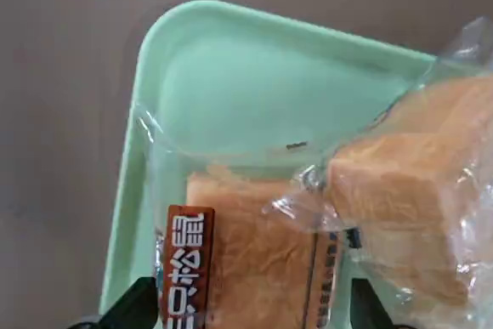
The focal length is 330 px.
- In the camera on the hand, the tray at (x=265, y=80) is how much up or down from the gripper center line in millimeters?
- I'd say 98 millimetres up.
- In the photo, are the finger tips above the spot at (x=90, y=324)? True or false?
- True.
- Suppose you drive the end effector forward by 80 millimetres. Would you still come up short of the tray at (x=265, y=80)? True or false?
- false
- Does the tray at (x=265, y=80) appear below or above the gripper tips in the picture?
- In the picture, the tray at (x=265, y=80) is above the gripper tips.
